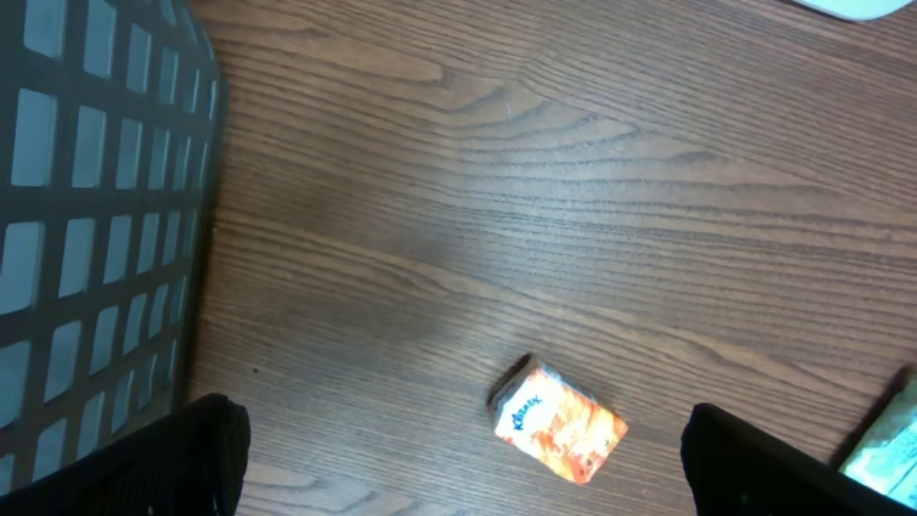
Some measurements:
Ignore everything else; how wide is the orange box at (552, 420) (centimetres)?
5.2 centimetres
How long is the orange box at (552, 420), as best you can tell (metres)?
0.081 metres
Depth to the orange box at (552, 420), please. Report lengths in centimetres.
29.4 centimetres
